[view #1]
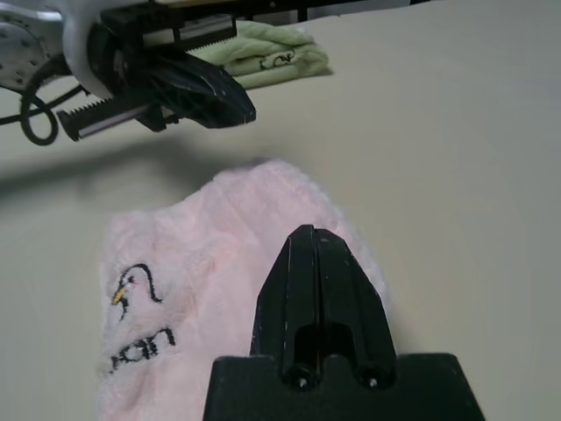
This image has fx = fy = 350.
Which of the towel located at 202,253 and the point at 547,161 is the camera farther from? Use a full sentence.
Measured from the camera, the farther of the towel located at 202,253 and the point at 547,161 is the point at 547,161.

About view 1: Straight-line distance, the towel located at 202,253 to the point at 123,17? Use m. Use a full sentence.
The towel located at 202,253 and the point at 123,17 are 0.137 m apart.

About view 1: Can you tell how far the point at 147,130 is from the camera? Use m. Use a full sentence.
The z-distance from the camera to the point at 147,130 is 0.341 m.

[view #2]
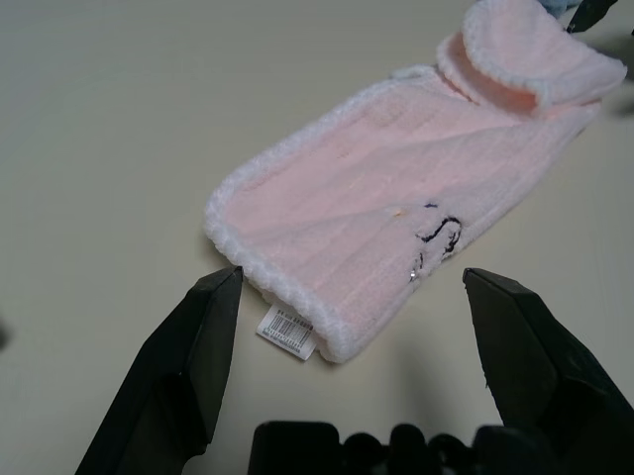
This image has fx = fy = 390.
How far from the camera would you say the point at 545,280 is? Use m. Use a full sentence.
The distance between the camera and the point at 545,280 comes out to 0.188 m.

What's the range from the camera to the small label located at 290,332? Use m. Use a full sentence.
From where the picture was taken, the small label located at 290,332 is about 0.157 m away.

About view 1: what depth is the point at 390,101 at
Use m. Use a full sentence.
The depth of the point at 390,101 is 0.377 m.

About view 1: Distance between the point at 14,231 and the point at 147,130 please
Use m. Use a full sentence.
The point at 14,231 and the point at 147,130 sit about 0.152 m from each other.

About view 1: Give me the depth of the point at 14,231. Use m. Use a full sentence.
Along the camera's viewing axis, the point at 14,231 is 0.235 m out.

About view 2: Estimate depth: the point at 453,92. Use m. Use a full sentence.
Looking through the camera, the point at 453,92 is about 0.267 m away.

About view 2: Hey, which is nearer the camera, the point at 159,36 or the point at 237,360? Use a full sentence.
Between the point at 237,360 and the point at 159,36, the nearer to the camera turns out to be the point at 237,360.

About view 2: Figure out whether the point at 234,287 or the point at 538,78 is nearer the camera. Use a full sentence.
The nearer to the camera, of the point at 538,78 and the point at 234,287, is the point at 234,287.

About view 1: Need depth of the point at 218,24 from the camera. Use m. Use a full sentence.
The depth at the point at 218,24 is 0.222 m.

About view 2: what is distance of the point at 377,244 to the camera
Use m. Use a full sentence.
By my estimate, the point at 377,244 is 0.170 m from the camera.

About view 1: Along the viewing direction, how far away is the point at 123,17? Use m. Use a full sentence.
The picture puts the point at 123,17 at a depth of 0.185 m.

